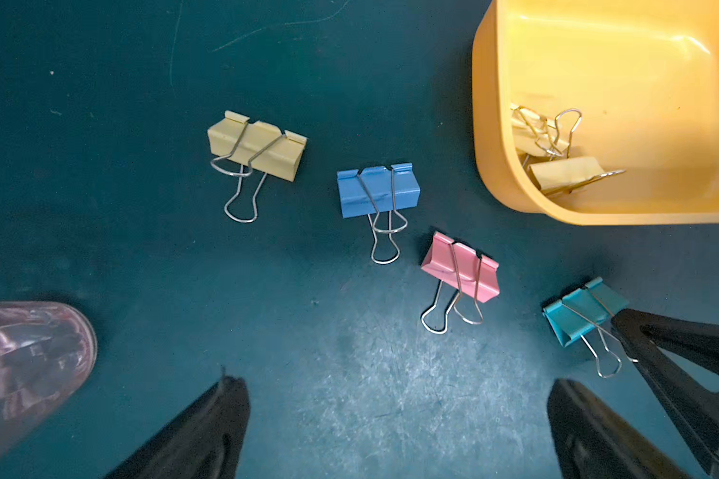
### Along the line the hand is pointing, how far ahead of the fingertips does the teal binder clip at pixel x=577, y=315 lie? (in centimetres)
roughly 11.1 cm

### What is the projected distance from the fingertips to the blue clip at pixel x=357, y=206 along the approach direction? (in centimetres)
roughly 12.3 cm

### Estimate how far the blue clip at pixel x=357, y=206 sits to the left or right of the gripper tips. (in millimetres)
26 mm to the left

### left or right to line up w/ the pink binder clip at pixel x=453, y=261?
right

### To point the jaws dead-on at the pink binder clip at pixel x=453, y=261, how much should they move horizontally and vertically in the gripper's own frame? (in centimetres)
3.6 cm to the right and 3.4 cm down

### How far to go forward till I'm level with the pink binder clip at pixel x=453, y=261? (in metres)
roughly 0.115 m

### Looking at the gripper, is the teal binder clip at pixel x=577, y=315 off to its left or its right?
right

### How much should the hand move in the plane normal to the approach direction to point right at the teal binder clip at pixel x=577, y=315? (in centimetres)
12.7 cm to the right and 7.4 cm down

